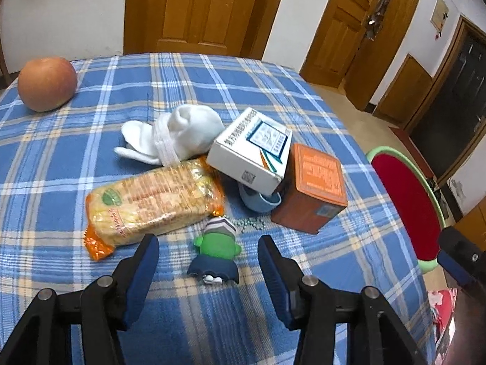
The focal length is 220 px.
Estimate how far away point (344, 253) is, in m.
0.156
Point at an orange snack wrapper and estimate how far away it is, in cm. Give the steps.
Location: (159, 201)
Endpoints: (138, 175), (160, 234)
Size in pixels = √((160 − 138)² + (234 − 175)²) = 63 px
Real size ≈ 4.1 cm
Depth = focal length × real size / size in pixels = 220 × 4.1 / 63 = 14.3 cm
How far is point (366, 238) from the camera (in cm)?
16.9
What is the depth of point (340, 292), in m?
0.069
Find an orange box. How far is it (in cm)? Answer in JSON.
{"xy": [313, 188], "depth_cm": 13.2}
